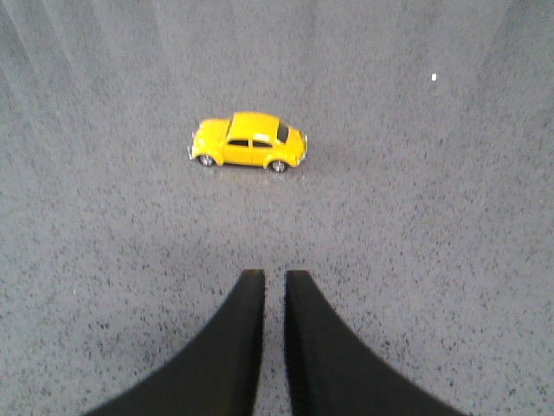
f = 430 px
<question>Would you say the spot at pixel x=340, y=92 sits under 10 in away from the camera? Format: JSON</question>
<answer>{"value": false}</answer>
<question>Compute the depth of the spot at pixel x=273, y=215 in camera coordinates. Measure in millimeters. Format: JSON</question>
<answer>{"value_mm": 367}</answer>
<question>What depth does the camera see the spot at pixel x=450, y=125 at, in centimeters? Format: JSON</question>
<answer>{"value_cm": 43.4}</answer>
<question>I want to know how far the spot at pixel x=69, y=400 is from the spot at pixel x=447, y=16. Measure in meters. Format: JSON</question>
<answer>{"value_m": 0.589}</answer>
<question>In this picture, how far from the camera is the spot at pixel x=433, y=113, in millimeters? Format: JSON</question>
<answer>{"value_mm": 445}</answer>
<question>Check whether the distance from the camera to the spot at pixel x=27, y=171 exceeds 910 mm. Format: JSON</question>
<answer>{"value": false}</answer>
